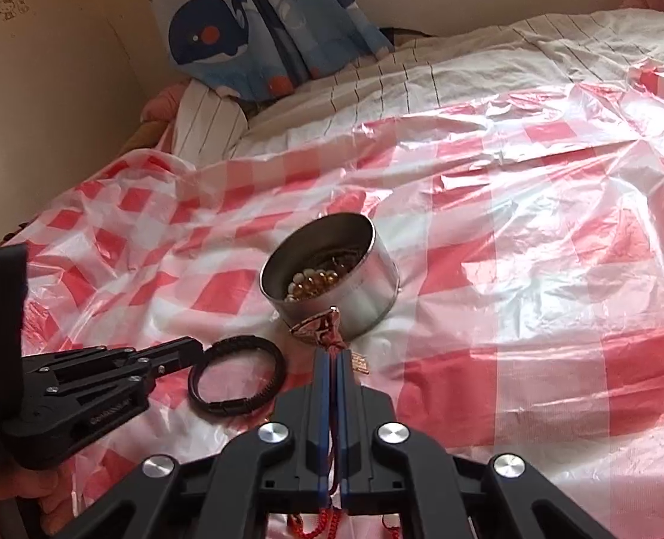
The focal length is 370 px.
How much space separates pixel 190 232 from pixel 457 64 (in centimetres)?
57.5

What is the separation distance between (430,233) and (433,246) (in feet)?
0.06

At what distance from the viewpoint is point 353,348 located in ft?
0.82

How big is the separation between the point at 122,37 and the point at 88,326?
3.832 ft

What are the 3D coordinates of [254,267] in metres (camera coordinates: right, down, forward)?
(-0.077, -0.002, 0.363)

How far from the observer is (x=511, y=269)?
0.720 feet

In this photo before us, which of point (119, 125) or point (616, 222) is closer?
point (616, 222)

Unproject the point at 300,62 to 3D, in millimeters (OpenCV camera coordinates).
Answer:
(-83, -534, 839)

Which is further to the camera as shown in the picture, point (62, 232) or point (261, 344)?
point (62, 232)

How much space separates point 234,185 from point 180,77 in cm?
67.1

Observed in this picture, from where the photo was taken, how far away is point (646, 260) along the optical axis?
0.537 feet

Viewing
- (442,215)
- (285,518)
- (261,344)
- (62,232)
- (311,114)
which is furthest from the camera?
(311,114)

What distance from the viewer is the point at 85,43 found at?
85.7 centimetres

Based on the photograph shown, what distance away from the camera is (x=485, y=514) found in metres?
0.06

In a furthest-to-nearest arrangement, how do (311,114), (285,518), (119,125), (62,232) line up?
(119,125), (311,114), (62,232), (285,518)

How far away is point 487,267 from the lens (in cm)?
23.3

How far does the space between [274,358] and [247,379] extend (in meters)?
0.03

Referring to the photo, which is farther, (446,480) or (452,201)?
(452,201)

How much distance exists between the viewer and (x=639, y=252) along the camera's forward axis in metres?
0.17

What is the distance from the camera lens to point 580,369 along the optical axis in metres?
0.15

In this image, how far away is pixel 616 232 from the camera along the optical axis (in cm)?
19.3

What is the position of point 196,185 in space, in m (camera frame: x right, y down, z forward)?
(-0.237, -0.146, 0.601)

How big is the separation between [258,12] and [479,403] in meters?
0.93
